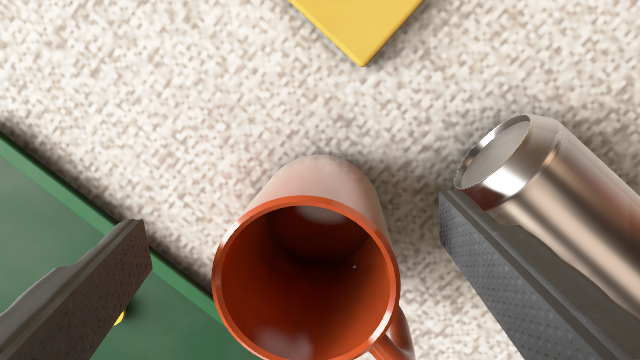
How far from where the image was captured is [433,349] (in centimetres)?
30.0

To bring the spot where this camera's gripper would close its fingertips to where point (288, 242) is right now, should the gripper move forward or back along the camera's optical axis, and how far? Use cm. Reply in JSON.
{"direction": "forward", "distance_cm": 7.6}

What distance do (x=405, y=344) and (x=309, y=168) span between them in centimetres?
9.8

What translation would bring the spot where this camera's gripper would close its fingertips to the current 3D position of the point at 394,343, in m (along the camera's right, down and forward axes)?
(0.045, 0.052, 0.004)

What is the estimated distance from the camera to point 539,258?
0.443ft

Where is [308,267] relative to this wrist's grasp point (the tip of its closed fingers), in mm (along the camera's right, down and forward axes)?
(5, 30, 73)

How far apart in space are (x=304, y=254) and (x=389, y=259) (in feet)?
0.364

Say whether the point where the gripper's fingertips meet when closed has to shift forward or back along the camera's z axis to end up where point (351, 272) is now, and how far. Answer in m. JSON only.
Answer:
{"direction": "forward", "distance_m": 0.054}

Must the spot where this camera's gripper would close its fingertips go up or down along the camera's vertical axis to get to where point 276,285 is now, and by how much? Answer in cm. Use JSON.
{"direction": "down", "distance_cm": 3.3}

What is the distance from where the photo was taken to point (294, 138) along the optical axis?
0.898 feet

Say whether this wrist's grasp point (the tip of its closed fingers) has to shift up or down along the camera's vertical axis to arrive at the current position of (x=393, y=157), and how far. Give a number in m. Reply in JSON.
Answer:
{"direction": "up", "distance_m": 0.035}

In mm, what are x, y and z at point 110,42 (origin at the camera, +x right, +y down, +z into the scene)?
(-120, -79, 267)

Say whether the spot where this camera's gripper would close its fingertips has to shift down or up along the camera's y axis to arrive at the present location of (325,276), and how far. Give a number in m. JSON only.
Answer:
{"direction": "down", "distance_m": 0.033}

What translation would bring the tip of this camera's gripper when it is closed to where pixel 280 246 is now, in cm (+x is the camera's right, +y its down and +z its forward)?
(-1.3, 1.8, 7.7)

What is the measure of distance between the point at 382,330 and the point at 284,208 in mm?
111

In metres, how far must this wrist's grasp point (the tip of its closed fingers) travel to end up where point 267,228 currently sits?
0.074

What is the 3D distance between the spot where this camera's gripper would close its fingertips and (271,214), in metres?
0.075

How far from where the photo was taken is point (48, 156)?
0.286 m

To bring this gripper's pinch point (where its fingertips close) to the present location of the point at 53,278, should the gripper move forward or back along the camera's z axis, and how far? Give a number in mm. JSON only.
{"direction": "back", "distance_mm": 57}

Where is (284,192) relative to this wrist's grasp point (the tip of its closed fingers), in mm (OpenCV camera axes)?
(-3, -17, -21)
